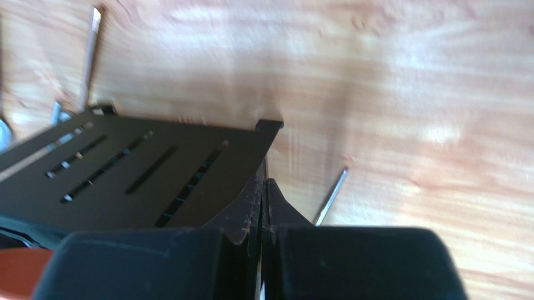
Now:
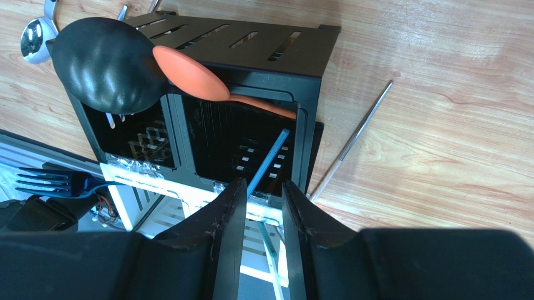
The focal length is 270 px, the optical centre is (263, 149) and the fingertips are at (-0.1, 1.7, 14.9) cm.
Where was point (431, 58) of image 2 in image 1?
[385, 143]
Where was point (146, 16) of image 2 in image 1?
[73, 121]
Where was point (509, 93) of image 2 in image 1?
[485, 177]
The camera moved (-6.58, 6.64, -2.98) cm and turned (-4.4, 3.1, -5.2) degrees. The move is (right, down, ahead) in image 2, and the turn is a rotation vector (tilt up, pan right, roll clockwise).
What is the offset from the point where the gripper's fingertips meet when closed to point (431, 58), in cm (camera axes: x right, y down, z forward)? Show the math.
Match in image 1: (385, 143)
Lens distortion: small
Corrected for the turn = (385, 143) rotated by (4.4, -3.1, 5.2) degrees = (369, 133)
Disparity in y = 133 − 58 = 75 px
Pixels from centre = 133 − 149 = -16 px
Depth = (focal length × move down − pixels from centre × move ahead) ÷ disparity = (270 × 6.64 − (-16) × (-2.98)) ÷ 75 = (1792.8 − 47.68) ÷ 75 = 1745.12 ÷ 75 = 23.3 cm
Right of the camera ≈ 14.7 cm
Down from the camera ≈ -7.9 cm
From the fingertips = (right, down, depth) − fingertips = (14.7, -7.9, 23.3) − (-0.1, 1.7, 14.9) = (14.8, -9.6, 8.4) cm
Would closing now pinch that exact spot? no
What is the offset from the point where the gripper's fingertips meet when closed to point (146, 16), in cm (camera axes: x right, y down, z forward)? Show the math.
Match in image 1: (73, 121)
Lens distortion: small
Corrected for the turn = (73, 121) rotated by (4.4, -3.1, 5.2) degrees = (52, 79)
Disparity in x = 52 − 146 = -94 px
Pixels from centre = 52 − 263 = -211 px
Depth = (focal length × move right − pixels from centre × move ahead) ÷ disparity = (270 × (-6.58) − (-211) × (-2.98)) ÷ (-94) = (-1776.6 − 628.78) ÷ (-94) = -2405.38 ÷ (-94) = 25.6 cm
Right of the camera ≈ -11.3 cm
Down from the camera ≈ -12.7 cm
From the fingertips = (right, down, depth) − fingertips = (-11.3, -12.7, 25.6) − (-0.1, 1.7, 14.9) = (-11.2, -14.4, 10.7) cm
Would closing now pinch that exact spot? no
